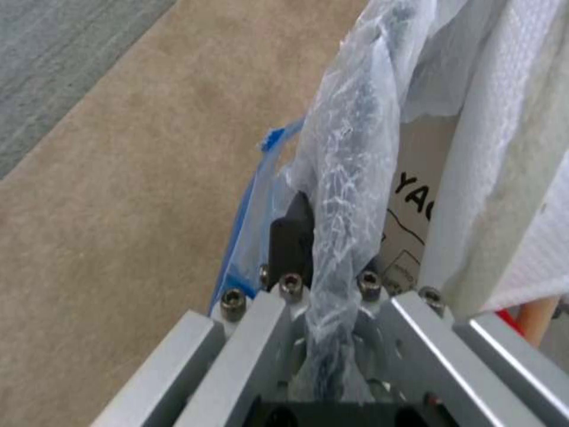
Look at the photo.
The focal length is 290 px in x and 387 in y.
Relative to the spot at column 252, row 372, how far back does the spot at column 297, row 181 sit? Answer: about 78 mm
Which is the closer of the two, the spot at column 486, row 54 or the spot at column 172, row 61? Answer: the spot at column 486, row 54
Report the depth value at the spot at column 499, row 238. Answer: about 130 mm
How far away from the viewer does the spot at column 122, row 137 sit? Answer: about 458 mm
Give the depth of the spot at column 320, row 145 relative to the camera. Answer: about 117 mm
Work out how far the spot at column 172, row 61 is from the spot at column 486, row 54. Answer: about 534 mm
